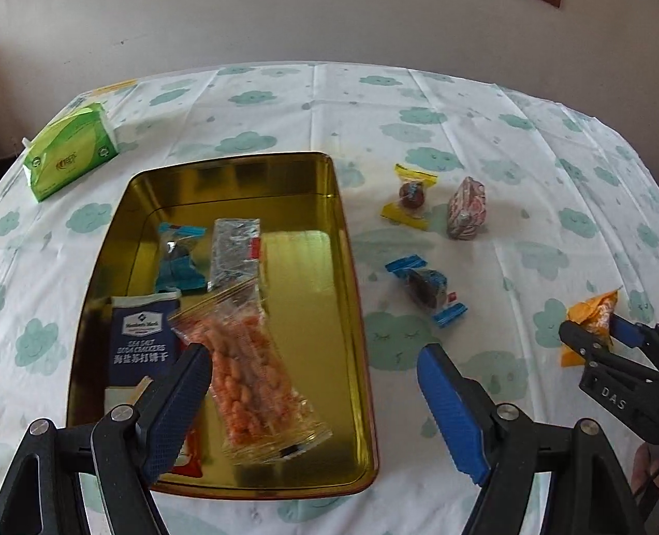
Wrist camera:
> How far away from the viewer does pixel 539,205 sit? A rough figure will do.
approximately 30 centimetres
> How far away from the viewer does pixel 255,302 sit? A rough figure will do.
approximately 18 centimetres
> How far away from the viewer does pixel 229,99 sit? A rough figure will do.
approximately 39 centimetres
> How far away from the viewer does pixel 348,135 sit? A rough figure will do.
approximately 35 centimetres
